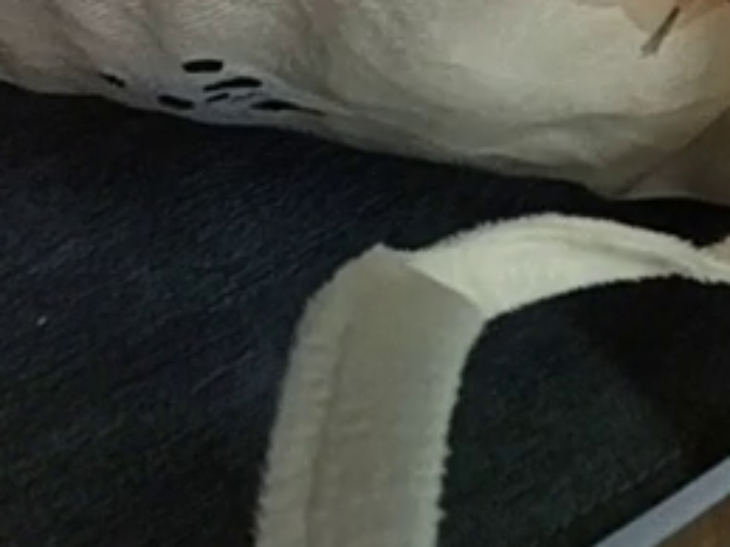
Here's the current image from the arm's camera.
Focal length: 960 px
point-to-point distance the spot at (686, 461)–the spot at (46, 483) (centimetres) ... 13.2
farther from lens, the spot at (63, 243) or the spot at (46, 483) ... spot at (63, 243)
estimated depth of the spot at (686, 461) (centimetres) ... 16.9
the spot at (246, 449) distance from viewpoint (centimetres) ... 19.0
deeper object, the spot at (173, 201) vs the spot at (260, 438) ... spot at (173, 201)
